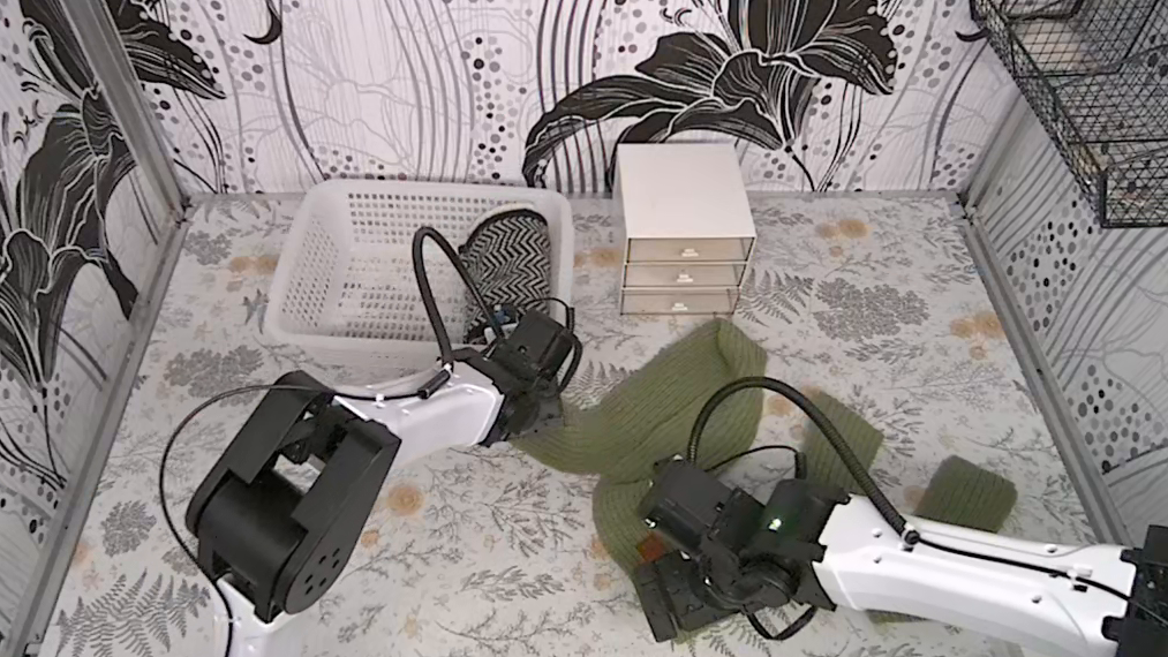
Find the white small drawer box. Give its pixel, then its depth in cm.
(687, 217), 102.0 cm
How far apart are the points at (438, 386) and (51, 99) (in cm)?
64.4
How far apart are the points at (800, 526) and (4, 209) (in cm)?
83.4
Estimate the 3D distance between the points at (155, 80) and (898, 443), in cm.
103.5
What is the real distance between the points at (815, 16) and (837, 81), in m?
0.106
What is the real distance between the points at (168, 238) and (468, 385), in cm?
77.0
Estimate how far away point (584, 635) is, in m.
0.845
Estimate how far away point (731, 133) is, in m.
1.190
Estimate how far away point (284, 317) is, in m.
1.001
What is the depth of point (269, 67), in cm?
110.4
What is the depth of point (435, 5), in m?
1.040
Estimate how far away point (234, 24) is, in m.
1.054
